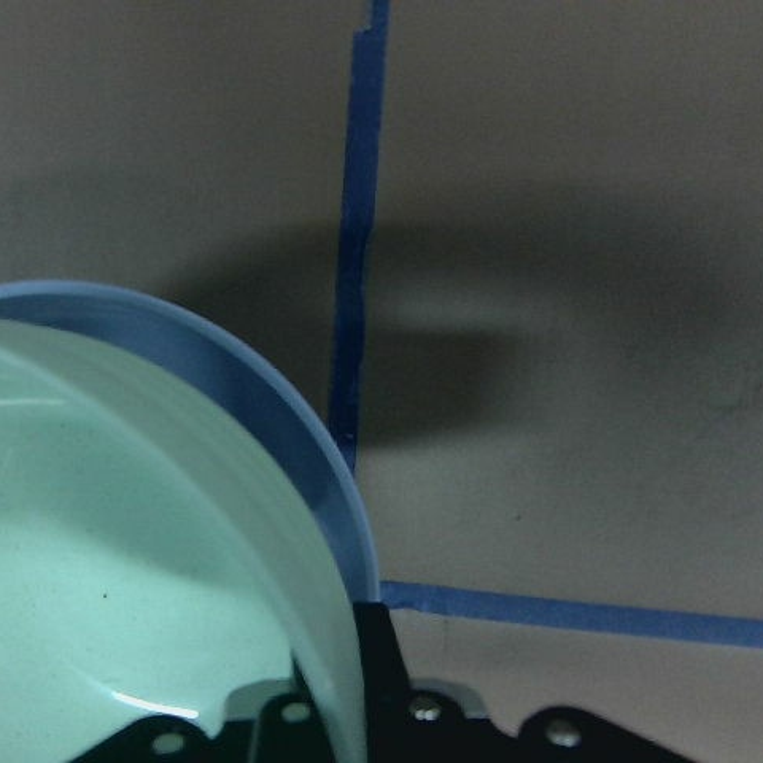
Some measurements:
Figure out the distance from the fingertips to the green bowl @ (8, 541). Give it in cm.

I estimate 8.8 centimeters.

